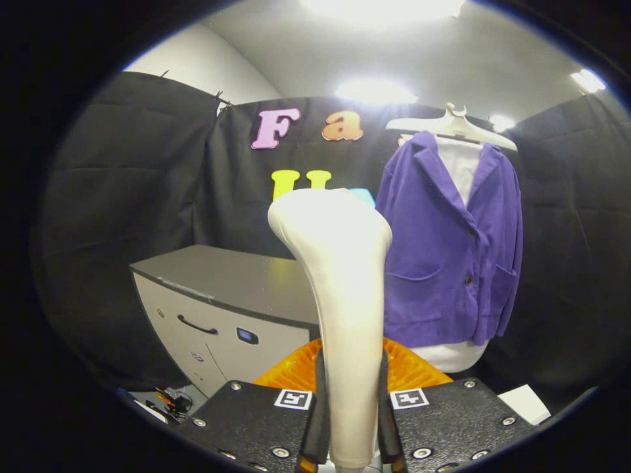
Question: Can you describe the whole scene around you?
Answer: You are in a brightly lit space lined with black curtains, with a grey-topped, pale-fronted cabinet on the left and a purple jacket on a white hanger to the right. Colourful letters are fixed to the curtain at the back. In the foreground, a long off-white object with a rounded, wider top rises in front of your orange gripper fingers and black mount, which carries black-and-white square markers.

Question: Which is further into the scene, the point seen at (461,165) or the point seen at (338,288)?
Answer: The point seen at (461,165)

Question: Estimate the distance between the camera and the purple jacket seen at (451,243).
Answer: 13.9 inches

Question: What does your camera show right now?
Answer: A smooth off-white object is held up close in front of the camera, with a purple jacket on a white hanger, a low cabinet and colourful letters against black curtains behind it.

